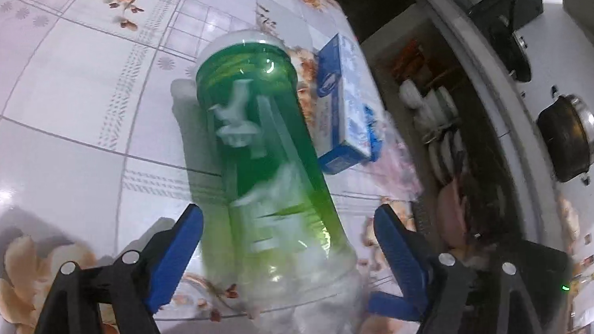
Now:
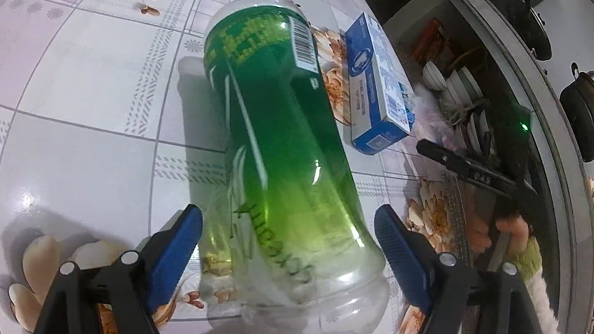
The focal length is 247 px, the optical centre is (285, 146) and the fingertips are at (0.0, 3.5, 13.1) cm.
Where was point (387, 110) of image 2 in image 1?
[346, 134]
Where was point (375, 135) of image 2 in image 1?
[334, 157]
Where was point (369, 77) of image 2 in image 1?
[335, 99]
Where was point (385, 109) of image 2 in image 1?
[345, 132]
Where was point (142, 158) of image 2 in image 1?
[111, 170]
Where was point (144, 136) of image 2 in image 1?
[115, 150]
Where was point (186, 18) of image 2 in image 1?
[162, 35]
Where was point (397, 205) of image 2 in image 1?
[355, 223]
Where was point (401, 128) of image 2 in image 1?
[359, 152]
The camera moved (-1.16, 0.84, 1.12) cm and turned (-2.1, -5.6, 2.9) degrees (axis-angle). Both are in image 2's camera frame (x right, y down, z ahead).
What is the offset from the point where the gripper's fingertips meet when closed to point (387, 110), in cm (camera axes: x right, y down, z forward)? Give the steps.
Match in image 1: (346, 134)
Lens distortion: too large to triangulate
Depth by eye ≈ 18.8 cm
Right of the camera ≈ 8.3 cm
Down from the camera ≈ -3.0 cm
Offset = (right, down, depth) − fingertips = (8.3, -3.0, 18.8) − (0.0, 3.5, 13.1) = (8.3, -6.5, 5.7) cm
Between the fingers? no
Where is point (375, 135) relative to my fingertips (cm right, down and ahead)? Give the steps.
Match in image 1: (334, 157)
Lens distortion: too large to triangulate
Depth by eye ≈ 20.2 cm
Right of the camera ≈ 7.7 cm
Down from the camera ≈ -1.0 cm
Offset = (right, down, depth) − fingertips = (7.7, -1.0, 20.2) − (0.0, 3.5, 13.1) = (7.7, -4.5, 7.1) cm
Between the fingers? no
